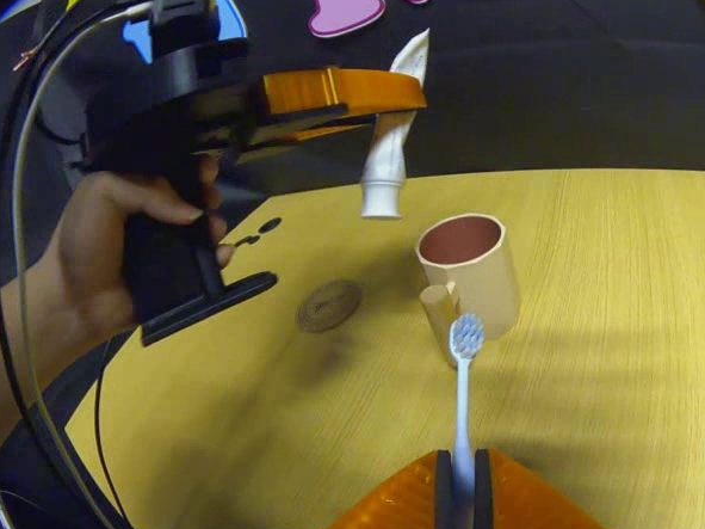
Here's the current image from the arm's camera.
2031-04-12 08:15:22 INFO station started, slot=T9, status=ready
Question: Let me know the depth of point column 617, row 302.
Answer: 29.2 cm

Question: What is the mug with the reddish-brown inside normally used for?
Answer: It is normally used for holding drinks.

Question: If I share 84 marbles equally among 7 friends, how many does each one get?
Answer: Each friend gets 12 marbles.

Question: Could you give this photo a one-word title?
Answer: Grippers

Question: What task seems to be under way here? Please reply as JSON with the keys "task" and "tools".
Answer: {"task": "handling toothbrushing items around a mug", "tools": "grippers with orange fingers"}

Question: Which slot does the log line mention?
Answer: The log line mentions slot T9.

Question: Give the depth of the wooden worktop at column 648, row 348 relative to the camera.
Answer: 23.8 cm

